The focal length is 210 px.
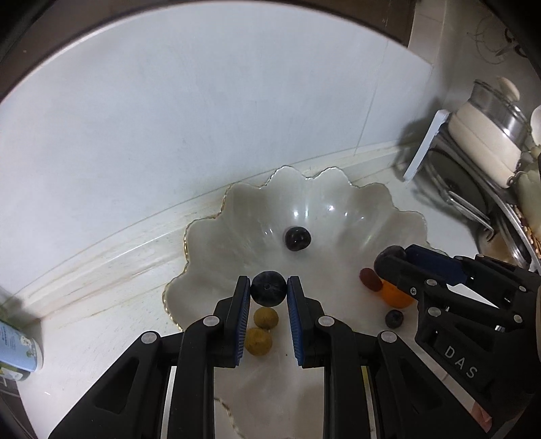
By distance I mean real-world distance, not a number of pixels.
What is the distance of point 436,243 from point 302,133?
0.286 metres

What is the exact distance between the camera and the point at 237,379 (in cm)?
13.9

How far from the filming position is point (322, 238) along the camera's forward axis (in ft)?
0.823

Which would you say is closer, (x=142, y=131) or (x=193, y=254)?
(x=142, y=131)

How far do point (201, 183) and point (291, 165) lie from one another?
115 mm

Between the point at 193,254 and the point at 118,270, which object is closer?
the point at 193,254

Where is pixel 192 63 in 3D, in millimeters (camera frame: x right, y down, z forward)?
(-55, -119, 107)

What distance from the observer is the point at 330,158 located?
281 mm

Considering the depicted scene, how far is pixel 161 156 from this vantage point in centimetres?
15.5

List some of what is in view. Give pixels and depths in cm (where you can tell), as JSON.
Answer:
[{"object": "loose blueberry", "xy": [394, 318], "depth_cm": 18.3}, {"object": "bottle", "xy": [20, 348]}, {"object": "red date", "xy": [370, 279], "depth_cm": 21.2}, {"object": "dark blueberry", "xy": [267, 294], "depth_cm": 11.8}, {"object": "white scalloped bowl", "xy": [206, 236], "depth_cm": 18.8}, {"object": "cream pot", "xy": [483, 142]}]

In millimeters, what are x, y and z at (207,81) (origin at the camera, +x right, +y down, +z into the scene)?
(-47, -113, 125)

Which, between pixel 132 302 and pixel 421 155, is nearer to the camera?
pixel 132 302

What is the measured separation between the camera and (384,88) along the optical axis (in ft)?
0.700

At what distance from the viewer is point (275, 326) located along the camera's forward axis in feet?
0.603

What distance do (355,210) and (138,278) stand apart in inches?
11.18

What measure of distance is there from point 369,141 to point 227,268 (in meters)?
0.296

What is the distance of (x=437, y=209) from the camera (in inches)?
12.60

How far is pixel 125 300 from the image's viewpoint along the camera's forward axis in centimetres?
19.9
